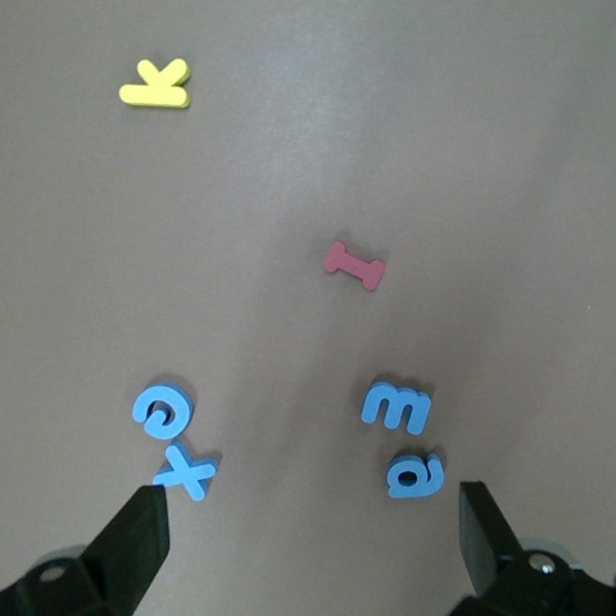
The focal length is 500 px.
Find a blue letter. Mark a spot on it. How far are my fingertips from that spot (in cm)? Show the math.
Where the fingertips would meet: pixel (313, 490), depth ≈ 16.4 cm
Blue letter: pixel (383, 392), depth ≈ 28.1 cm
Ahead = object depth − fingertip depth = 28.1 − 16.4 = 11.7 cm
Right of the fingertips ≈ 3.1 cm
Down from the fingertips ≈ -1.3 cm
Straight-line distance = √(ahead² + right² + down²) = √(11.7² + 3.1² + (-1.3)²) = 12.2 cm
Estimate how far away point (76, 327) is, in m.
0.279
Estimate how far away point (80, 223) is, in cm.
26.8
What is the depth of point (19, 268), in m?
0.272
